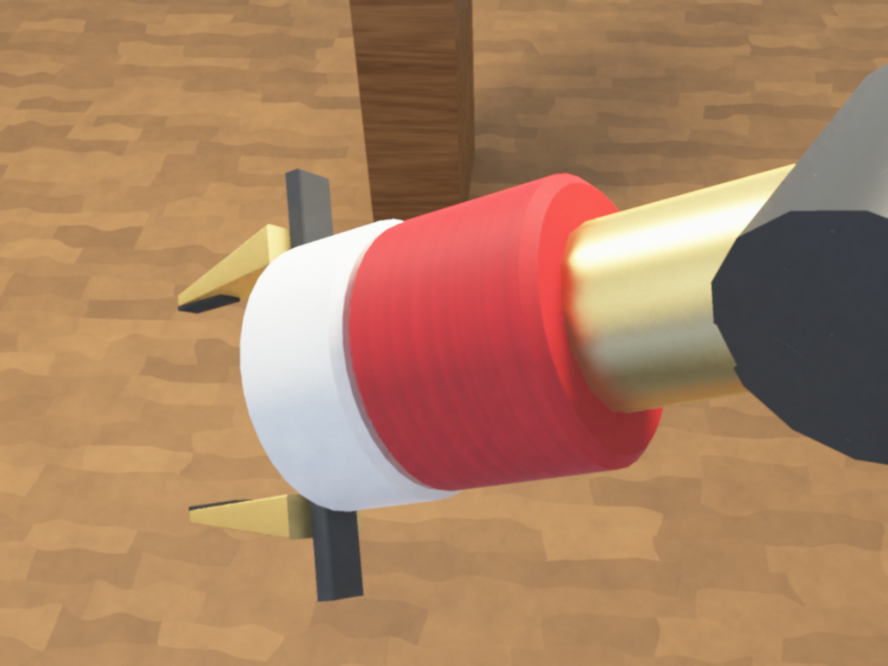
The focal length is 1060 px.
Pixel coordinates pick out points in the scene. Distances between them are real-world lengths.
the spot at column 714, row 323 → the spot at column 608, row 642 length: 1.31 m
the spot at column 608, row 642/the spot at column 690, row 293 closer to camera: the spot at column 690, row 293
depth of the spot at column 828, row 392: 0.21 m
